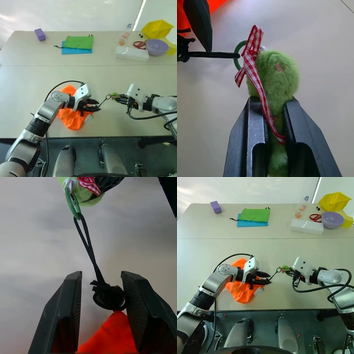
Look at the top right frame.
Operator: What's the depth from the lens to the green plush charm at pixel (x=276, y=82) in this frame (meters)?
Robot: 0.076
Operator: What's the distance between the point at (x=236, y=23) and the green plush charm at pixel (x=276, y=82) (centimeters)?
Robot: 15.0
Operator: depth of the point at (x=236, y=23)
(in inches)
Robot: 7.7
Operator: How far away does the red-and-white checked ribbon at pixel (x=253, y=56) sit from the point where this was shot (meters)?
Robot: 0.083
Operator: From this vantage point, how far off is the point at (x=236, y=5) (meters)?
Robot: 0.212
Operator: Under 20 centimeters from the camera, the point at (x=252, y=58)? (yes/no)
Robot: yes
